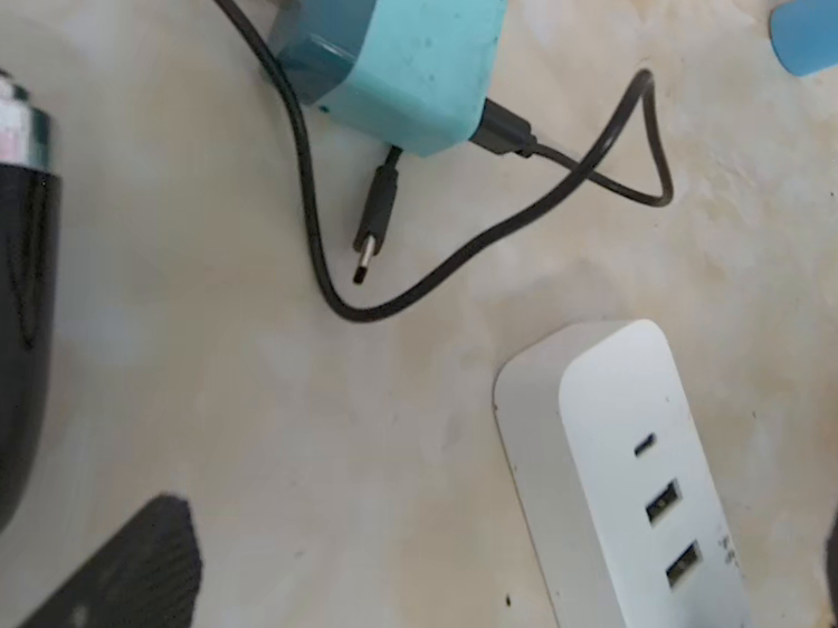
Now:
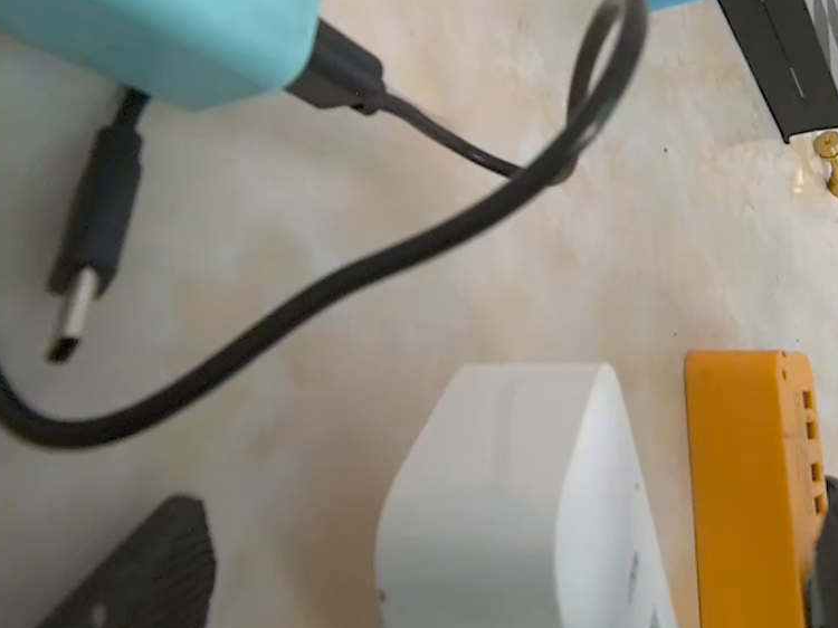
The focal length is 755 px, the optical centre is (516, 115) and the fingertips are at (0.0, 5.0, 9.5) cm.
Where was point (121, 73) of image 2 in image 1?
[387, 137]
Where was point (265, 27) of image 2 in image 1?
[453, 107]
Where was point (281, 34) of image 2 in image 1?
[461, 110]
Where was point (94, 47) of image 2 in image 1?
[374, 124]
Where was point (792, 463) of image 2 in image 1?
out of view
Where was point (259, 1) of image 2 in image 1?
[449, 93]
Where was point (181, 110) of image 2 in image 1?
[418, 156]
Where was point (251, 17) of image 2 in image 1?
[446, 102]
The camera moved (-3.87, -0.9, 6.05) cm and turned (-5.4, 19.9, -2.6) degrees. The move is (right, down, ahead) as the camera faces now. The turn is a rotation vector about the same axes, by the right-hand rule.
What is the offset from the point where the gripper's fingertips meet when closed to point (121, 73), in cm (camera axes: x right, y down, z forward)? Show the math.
In image 1: (387, 137)
Lens distortion: small
With the camera's turn undone = (387, 137) rotated by (5.4, -19.9, 2.6) degrees = (87, 50)
Disparity in x = 87 - 121 = -34 px
Pixels from centre = 87 - 516 = -429 px
Depth = (focal length * move right - pixels from centre * move ahead) / disparity = (755 * (-3.87) - (-429) * 6.05) / (-34) = (-2921.85 - (-2595.45)) / (-34) = -326.4 / (-34) = 9.6 cm
Right of the camera = (x - centre x) * depth / focal length = (121 - 516) * 9.6 / 755 = -5.0 cm
Down from the camera = (y - centre y) * depth / focal length = (73 - 115) * 9.6 / 755 = -0.5 cm
Offset = (right, down, depth) - fingertips = (-5.0, -0.5, 9.6) - (0.0, 5.0, 9.5) = (-5.0, -5.5, 0.1) cm
Between the fingers? no
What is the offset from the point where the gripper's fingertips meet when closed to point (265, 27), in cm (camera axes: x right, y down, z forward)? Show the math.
In image 1: (453, 107)
Lens distortion: small
With the camera's turn undone = (453, 107) rotated by (5.4, -19.9, 2.6) degrees = (170, 21)
Disparity in x = 170 - 265 = -95 px
Pixels from centre = 170 - 516 = -346 px
Depth = (focal length * move right - pixels from centre * move ahead) / disparity = (755 * (-3.87) - (-346) * 6.05) / (-95) = (-2921.85 - (-2093.3)) / (-95) = -828.55 / (-95) = 8.7 cm
Right of the camera = (x - centre x) * depth / focal length = (265 - 516) * 8.7 / 755 = -2.9 cm
Down from the camera = (y - centre y) * depth / focal length = (27 - 115) * 8.7 / 755 = -1.0 cm
Offset = (right, down, depth) - fingertips = (-2.9, -1.0, 8.7) - (0.0, 5.0, 9.5) = (-2.9, -6.0, -0.8) cm
Between the fingers? no
